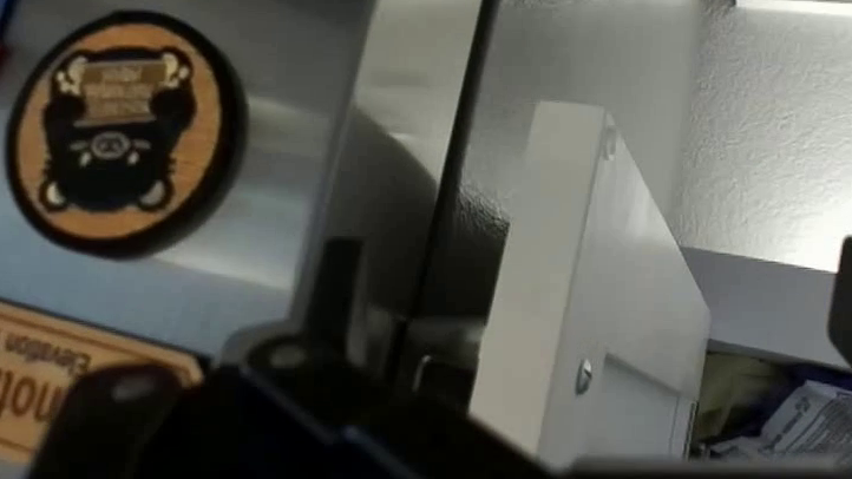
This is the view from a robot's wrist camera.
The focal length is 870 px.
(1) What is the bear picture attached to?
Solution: It is on a smooth, silvery metal surface that looks like the front of an appliance.
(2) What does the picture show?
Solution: A tilted, upside-down close-up shows a round black bear magnet and a wooden sign on a silvery metal surface, with an open white door or flap beside them and dark gripper parts in front.
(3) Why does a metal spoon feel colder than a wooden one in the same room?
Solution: Metal conducts heat away from your hand faster than wood does.
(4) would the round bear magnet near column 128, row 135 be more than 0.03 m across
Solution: yes
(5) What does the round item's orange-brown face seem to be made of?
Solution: It seems to be made of wood, judging by its colour and grain.
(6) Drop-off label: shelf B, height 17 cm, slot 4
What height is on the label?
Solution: The label gives a height of 17 cm.
